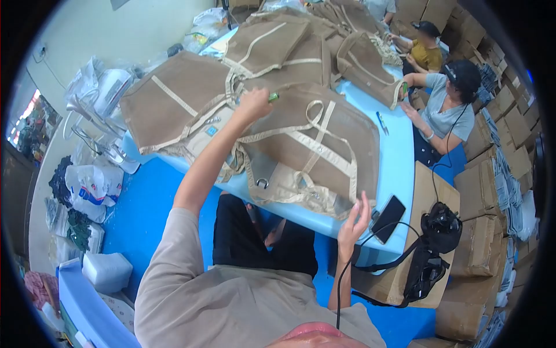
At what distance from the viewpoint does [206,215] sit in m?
1.194

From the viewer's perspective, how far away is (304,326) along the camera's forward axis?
0.084 m

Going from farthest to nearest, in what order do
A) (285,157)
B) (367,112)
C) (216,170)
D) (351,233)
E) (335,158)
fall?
1. (367,112)
2. (285,157)
3. (335,158)
4. (351,233)
5. (216,170)

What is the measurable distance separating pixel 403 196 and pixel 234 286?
1.982ft

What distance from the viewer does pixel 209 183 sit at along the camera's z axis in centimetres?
36.7

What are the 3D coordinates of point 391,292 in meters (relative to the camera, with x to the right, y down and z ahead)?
(0.409, 0.408, 0.424)

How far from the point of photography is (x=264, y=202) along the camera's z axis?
1.508 feet

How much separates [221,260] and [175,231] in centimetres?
38.0

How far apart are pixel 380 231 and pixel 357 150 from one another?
28.3cm

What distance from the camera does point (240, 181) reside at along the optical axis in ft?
1.726

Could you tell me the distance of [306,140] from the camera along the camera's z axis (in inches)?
20.06

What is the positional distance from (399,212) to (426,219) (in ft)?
0.663

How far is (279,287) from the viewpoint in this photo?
19.94 inches

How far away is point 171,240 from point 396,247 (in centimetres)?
62.2

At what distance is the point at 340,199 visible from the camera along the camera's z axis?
1.655ft

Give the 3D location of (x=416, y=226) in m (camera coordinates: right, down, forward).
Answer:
(0.557, 0.194, 0.515)

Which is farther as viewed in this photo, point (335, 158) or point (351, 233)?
point (335, 158)

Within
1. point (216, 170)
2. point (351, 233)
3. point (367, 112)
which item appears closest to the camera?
point (216, 170)

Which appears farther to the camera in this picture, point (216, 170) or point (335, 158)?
point (335, 158)

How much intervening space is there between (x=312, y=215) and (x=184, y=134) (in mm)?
466

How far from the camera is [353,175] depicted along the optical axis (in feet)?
1.526

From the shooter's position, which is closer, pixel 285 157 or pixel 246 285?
pixel 246 285

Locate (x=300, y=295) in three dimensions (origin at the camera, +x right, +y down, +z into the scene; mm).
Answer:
(85, 400, 502)
